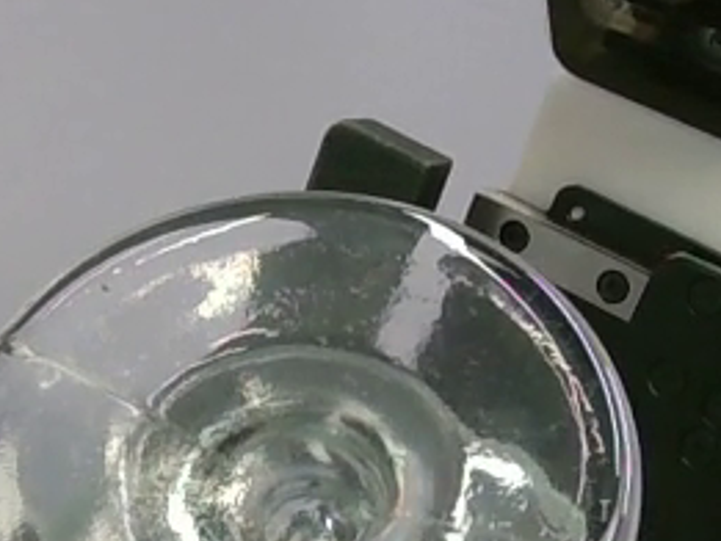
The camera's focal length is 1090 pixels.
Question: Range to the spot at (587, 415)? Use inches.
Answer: ~3.8 in

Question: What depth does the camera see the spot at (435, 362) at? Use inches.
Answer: ~4.0 in

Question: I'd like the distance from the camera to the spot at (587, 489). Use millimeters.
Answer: ~93 mm

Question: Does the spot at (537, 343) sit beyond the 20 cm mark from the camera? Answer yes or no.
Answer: no

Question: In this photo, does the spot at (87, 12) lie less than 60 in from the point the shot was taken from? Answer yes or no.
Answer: yes

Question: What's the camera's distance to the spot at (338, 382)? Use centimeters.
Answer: ~10.0 cm

